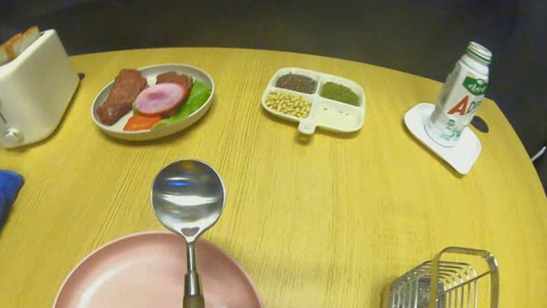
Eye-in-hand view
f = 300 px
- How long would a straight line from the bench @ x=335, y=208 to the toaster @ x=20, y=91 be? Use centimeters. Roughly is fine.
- The distance is about 47 centimeters.
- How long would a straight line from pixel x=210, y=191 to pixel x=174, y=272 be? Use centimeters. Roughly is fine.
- The distance is about 15 centimeters.
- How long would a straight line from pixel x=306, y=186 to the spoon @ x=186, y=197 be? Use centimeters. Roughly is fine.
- The distance is about 22 centimeters.
